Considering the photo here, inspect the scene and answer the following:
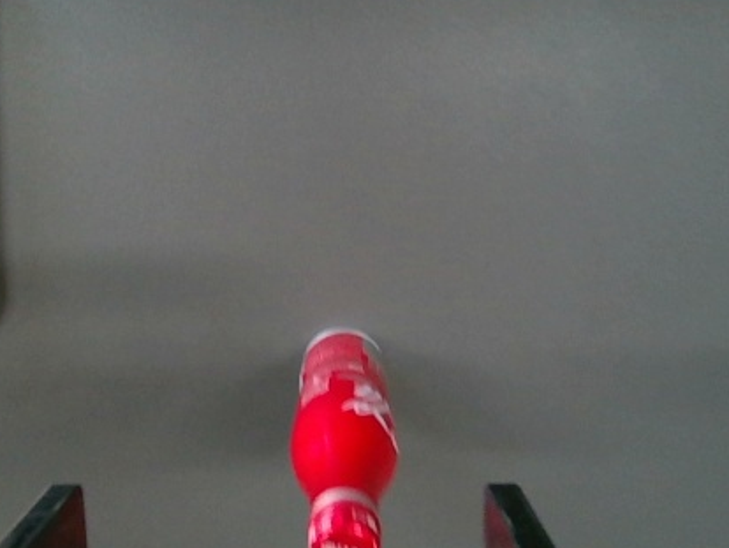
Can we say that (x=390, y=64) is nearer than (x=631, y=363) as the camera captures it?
Yes

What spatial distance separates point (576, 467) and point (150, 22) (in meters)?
0.379

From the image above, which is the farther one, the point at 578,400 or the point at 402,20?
the point at 578,400

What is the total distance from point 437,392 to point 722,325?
17.9 centimetres

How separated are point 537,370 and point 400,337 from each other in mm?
89

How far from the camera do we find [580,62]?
38.9 cm

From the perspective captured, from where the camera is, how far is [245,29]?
14.82 inches

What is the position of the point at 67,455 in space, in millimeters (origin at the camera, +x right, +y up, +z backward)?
(-195, -119, -433)

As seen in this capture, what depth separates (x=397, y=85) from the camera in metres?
0.388

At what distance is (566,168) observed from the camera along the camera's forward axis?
0.403m

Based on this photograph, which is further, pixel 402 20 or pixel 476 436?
pixel 476 436

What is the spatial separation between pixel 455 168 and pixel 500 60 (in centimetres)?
6.5

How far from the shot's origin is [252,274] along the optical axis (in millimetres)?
410

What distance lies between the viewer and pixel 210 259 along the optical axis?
0.407 meters

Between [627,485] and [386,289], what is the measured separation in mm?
207

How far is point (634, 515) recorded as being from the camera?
0.459m

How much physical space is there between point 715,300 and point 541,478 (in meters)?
0.155

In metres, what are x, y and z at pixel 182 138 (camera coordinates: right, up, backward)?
(-0.107, 0.079, -0.389)

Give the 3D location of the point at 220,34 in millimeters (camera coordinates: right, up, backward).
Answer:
(-81, 136, -377)

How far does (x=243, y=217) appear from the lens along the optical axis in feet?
1.318

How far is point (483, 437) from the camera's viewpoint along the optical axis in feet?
1.449
